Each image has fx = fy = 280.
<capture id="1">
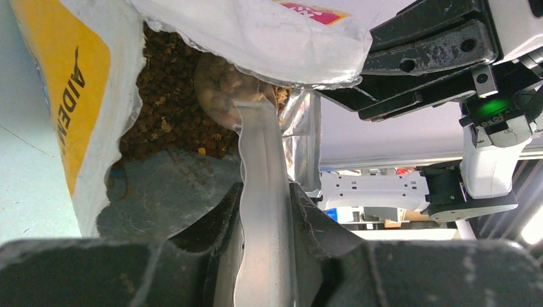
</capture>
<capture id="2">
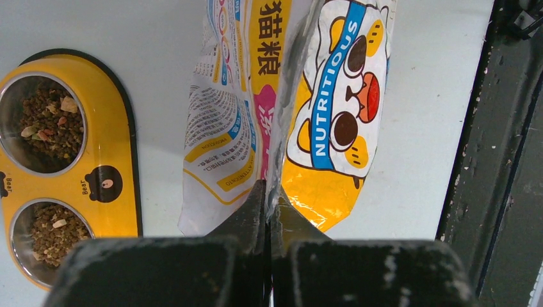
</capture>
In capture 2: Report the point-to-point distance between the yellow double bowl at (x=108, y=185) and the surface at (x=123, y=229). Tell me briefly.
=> Roughly 2.7 inches.
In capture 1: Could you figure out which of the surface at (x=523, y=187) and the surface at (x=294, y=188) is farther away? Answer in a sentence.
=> The surface at (x=523, y=187) is the farther one.
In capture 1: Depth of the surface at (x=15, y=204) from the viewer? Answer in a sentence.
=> I'd say 6.8 inches.
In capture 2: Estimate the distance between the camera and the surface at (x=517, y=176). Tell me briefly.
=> Somewhere near 13.0 inches.
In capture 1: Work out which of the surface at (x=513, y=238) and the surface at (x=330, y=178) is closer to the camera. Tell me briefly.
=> Looks like the surface at (x=330, y=178).
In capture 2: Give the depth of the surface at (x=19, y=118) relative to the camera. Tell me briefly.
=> 14.9 inches or so.
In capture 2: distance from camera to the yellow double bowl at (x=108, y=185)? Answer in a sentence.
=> The yellow double bowl at (x=108, y=185) sits about 14.7 inches away.
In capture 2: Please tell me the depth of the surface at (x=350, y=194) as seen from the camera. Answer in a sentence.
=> I'd estimate 7.1 inches.
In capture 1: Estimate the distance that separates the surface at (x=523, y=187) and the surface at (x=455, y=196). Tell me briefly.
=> About 124.4 inches apart.
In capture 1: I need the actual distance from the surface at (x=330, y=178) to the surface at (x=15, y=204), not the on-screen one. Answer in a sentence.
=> My estimate is 17.3 inches.
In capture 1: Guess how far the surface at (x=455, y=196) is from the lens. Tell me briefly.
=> Estimated at 18.5 inches.
